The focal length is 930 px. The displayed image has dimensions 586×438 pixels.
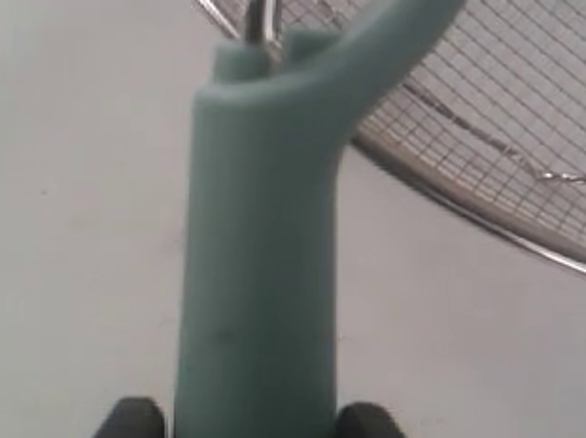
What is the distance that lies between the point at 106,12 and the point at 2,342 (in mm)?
112

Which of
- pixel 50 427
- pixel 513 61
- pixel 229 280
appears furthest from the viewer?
pixel 513 61

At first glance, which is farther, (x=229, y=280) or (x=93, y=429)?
(x=93, y=429)

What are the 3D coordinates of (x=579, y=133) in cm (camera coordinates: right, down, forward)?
(9.0, -2.7, 30.0)

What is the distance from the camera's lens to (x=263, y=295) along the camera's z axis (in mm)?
106

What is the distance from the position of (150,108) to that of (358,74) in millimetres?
187

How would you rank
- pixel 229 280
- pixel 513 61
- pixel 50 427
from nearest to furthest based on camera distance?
pixel 229 280 → pixel 50 427 → pixel 513 61

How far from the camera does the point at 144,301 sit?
28.4 centimetres

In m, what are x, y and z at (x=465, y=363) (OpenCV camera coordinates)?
(0.052, 0.044, 0.286)

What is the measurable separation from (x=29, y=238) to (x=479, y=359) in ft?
0.470

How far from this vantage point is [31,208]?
28.9 centimetres

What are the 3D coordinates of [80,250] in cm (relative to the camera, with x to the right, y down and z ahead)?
(-6.6, 1.0, 28.7)

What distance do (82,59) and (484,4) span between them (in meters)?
0.132

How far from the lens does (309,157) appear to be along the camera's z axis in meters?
0.113

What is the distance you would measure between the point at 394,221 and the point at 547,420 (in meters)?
0.075

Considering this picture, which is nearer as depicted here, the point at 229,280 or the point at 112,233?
the point at 229,280

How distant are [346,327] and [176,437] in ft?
0.602

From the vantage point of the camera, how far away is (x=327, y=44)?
0.122 m

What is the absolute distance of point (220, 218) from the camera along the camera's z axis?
10.9 centimetres

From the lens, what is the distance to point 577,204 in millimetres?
293

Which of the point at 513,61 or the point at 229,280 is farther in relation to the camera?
the point at 513,61

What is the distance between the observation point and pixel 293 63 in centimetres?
12.0

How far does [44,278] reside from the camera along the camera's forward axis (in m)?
0.284
